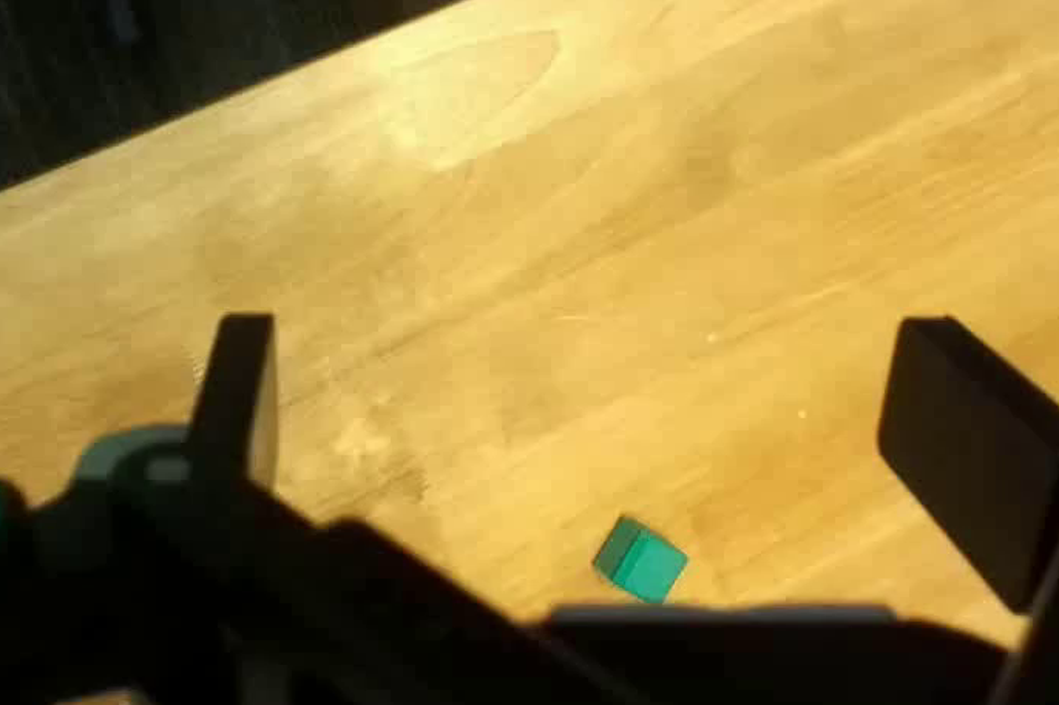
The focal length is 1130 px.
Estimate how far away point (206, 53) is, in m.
1.406
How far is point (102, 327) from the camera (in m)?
0.522
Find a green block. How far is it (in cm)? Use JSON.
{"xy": [644, 565], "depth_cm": 60.0}
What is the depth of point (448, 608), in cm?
8.8
